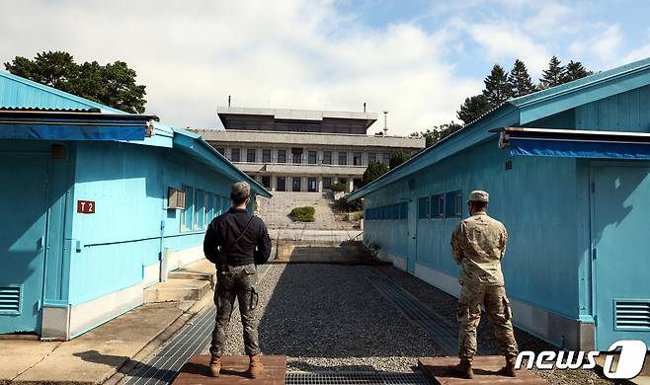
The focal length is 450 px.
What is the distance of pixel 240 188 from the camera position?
14.4 feet

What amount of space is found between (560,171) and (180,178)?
8493 mm

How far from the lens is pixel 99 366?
15.1 ft

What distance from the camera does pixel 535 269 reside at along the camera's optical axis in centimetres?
632

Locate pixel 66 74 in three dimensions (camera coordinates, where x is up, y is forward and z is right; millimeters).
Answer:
(8618, 32594, -18859)

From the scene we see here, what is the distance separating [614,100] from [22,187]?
7674 millimetres

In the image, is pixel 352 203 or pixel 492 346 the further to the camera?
pixel 352 203

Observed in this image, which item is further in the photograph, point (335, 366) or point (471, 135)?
point (471, 135)

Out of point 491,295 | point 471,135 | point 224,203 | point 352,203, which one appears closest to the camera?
point 491,295

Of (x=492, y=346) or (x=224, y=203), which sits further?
(x=224, y=203)

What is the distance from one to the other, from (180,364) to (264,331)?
5.91ft

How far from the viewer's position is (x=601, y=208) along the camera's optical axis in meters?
5.47

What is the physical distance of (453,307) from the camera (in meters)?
8.46

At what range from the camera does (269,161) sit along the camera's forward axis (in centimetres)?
5434

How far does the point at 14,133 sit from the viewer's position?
5.13m

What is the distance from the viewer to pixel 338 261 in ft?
55.2

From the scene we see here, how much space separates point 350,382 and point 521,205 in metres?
3.93

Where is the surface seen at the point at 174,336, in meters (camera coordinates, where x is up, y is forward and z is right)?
(-2.01, 6.26, -2.11)

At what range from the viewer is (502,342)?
430 cm

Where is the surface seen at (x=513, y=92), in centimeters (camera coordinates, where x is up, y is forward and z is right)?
(1446, 6438, 2713)

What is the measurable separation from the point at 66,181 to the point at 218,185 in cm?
1087

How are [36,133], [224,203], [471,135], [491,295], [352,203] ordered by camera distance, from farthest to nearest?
[352,203]
[224,203]
[471,135]
[36,133]
[491,295]

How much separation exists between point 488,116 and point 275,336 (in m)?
4.39
